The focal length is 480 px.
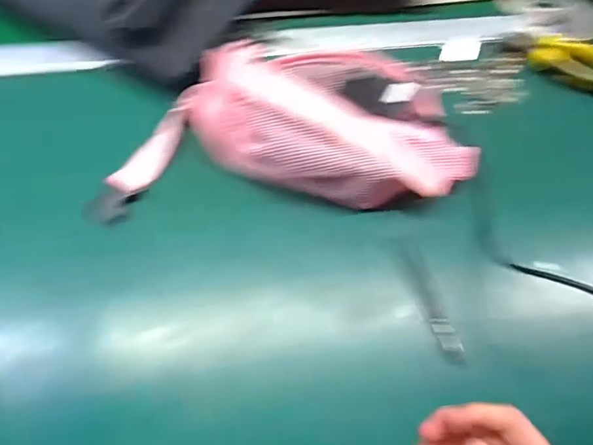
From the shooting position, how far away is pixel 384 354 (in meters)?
0.439

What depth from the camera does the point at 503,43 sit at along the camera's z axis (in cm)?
54.1

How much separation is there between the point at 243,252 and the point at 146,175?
124 millimetres

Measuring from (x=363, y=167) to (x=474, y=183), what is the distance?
0.119 metres

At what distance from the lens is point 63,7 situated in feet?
2.433

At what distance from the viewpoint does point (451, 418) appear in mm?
299

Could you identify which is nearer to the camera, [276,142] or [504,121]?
[276,142]

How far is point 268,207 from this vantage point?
1.587 feet

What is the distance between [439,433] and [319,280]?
19.8 cm

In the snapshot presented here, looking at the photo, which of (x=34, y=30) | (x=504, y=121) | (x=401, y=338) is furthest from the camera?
(x=34, y=30)

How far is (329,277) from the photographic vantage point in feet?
1.526

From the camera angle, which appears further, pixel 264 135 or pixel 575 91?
pixel 575 91

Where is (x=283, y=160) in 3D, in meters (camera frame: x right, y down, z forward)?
(-0.013, -0.059, 0.458)

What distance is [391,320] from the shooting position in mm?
437

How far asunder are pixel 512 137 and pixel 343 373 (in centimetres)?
32.4

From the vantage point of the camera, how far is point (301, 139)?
43.9 cm

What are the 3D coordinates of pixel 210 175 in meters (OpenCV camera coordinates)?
(-0.089, -0.049, 0.491)

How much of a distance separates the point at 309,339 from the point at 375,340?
0.066 metres

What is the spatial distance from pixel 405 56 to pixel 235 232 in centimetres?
30.6

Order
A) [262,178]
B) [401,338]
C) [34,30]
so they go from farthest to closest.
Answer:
[34,30] > [262,178] > [401,338]

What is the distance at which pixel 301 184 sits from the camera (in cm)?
46.5

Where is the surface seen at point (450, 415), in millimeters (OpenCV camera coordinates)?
(97, 121, 300)

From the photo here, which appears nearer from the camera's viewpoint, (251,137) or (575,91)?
(251,137)
